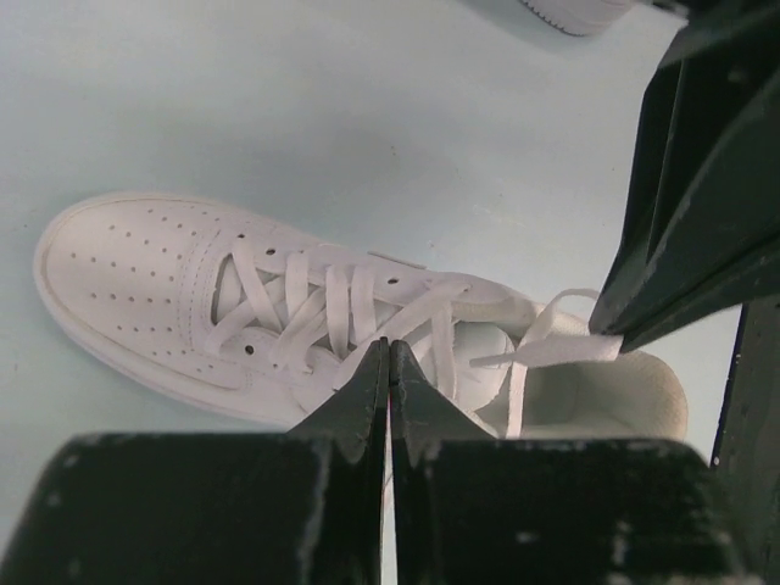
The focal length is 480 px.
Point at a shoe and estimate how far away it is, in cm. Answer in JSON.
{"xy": [245, 317], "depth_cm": 18.6}
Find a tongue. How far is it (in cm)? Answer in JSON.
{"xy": [478, 340], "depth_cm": 18.3}
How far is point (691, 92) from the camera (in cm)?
10.9
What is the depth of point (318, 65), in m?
0.27
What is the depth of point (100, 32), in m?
0.24
